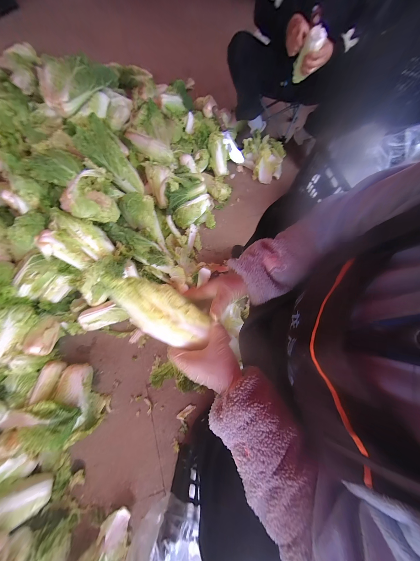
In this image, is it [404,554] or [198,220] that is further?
[198,220]

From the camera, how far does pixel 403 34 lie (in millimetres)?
757

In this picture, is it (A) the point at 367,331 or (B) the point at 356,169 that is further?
(B) the point at 356,169

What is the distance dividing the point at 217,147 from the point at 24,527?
1.49 metres

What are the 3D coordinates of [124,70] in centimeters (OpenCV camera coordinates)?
(-49.0, -119.5, 101.4)

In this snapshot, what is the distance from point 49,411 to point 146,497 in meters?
0.40

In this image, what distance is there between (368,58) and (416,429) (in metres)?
1.44

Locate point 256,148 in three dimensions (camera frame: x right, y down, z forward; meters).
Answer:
(0.276, -0.781, 1.053)

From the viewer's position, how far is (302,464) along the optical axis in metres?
0.20

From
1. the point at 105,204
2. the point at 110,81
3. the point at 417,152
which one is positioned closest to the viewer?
the point at 105,204

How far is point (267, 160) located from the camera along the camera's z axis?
3.376 feet

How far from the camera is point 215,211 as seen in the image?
91.9 centimetres

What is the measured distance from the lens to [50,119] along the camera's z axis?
30.39 inches

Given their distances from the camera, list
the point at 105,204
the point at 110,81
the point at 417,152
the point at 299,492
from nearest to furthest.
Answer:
1. the point at 299,492
2. the point at 105,204
3. the point at 110,81
4. the point at 417,152

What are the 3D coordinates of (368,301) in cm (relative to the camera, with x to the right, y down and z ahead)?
(15.6, 2.0, 17.4)

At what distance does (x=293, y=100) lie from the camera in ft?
3.22

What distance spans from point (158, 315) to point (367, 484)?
25.7 cm

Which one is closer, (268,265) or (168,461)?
(268,265)

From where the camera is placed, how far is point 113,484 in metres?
0.57

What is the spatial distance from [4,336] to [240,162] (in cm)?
132.1

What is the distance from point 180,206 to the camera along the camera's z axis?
0.83 meters

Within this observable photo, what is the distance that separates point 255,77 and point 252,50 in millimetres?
201

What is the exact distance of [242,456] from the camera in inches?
8.37
